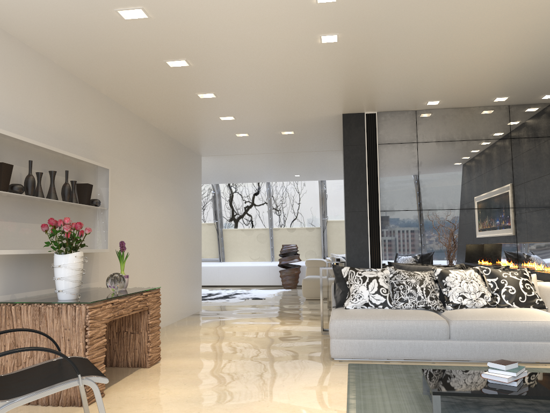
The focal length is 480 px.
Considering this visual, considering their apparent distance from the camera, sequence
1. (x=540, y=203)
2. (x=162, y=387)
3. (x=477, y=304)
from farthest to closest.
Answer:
(x=540, y=203) → (x=477, y=304) → (x=162, y=387)

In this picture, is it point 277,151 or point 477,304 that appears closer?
point 477,304

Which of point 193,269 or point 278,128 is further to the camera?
point 193,269

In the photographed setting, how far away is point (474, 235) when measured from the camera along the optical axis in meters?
5.97

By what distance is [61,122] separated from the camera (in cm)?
457

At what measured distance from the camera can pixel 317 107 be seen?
6032mm

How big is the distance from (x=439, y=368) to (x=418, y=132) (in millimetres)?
3063

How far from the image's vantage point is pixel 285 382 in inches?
159

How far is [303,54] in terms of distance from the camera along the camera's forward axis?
14.4 ft

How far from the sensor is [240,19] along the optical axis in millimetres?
3693

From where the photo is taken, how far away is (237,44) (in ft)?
13.6

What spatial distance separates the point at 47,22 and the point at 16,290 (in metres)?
2.14

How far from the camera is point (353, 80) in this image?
508 cm

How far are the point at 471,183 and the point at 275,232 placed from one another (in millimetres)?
8644

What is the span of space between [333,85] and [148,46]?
205cm

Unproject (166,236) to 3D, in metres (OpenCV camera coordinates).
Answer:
(-1.64, 0.45, 7.19)

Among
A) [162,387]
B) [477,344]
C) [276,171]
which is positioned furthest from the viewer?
[276,171]

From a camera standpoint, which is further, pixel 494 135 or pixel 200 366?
pixel 494 135

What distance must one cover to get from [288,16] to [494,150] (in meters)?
3.64

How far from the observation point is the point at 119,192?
572cm

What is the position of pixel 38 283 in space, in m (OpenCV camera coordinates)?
(-2.07, 0.67, 4.16)

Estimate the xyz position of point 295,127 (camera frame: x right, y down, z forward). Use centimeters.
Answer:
(30, -117, 701)

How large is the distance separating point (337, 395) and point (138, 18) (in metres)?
3.27
